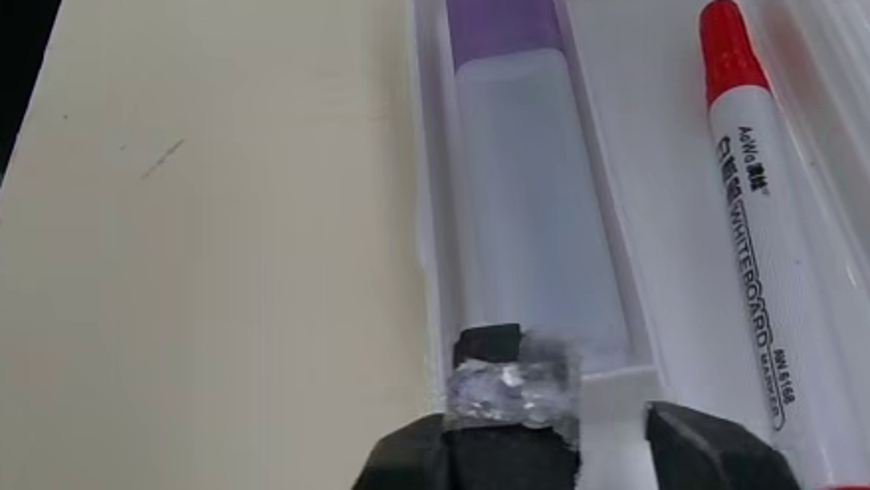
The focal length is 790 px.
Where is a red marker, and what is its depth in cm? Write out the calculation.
Pixel: (815, 425)
Edge pixels: (742, 288), (813, 269)
Apparent span = √((813 - 742)² + (288 - 269)²) = 73 px
Physical span ≈ 1.4 cm
Distance = focal length × physical span / apparent span = 790 × 1.4 / 73 = 15.2 cm
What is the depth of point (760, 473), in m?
0.076
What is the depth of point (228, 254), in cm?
17.9
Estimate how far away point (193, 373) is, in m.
0.165
